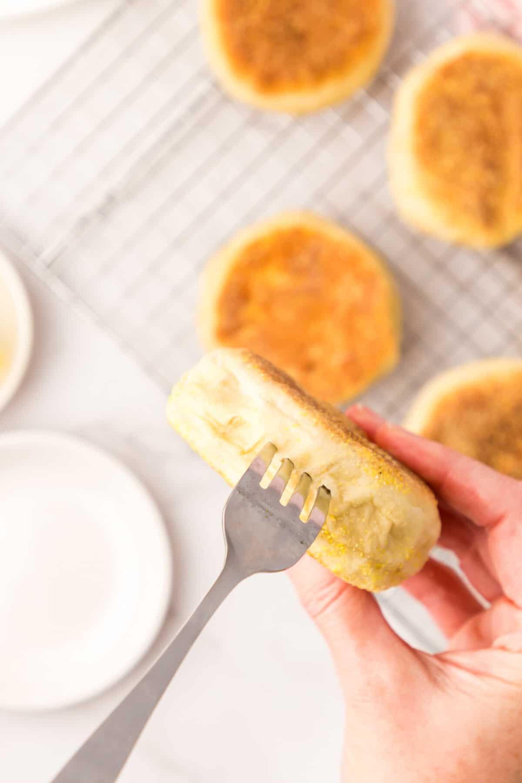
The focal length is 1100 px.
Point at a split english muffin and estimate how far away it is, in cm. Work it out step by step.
Pixel: (318, 447)
Edge pixels: (191, 369), (426, 557)
Size in the image = √((426 - 191)² + (557 - 369)²) = 301 px
True size ≈ 8.7 cm
Distance = focal length · true size / size in the image = 1100 · 8.7 / 301 = 31.8 cm
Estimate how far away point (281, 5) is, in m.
0.467
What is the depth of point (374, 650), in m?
0.362
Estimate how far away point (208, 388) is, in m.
0.321
